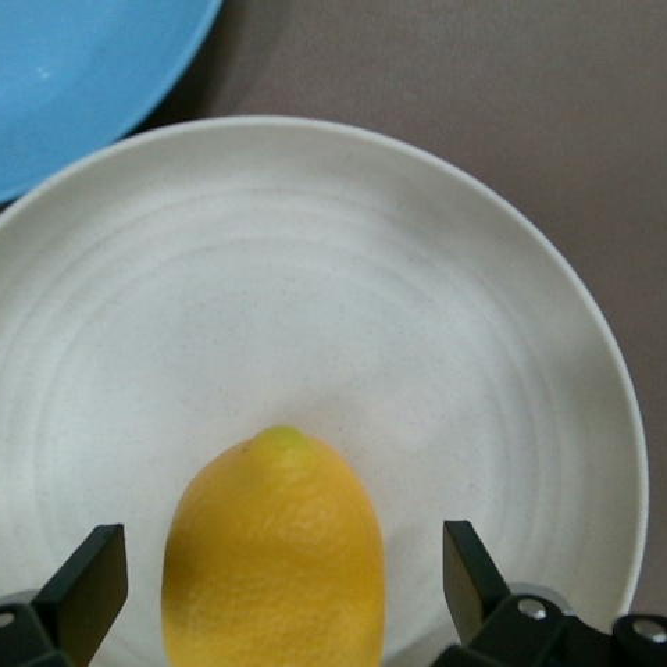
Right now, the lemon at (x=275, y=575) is 3.2 centimetres from the gripper tips.
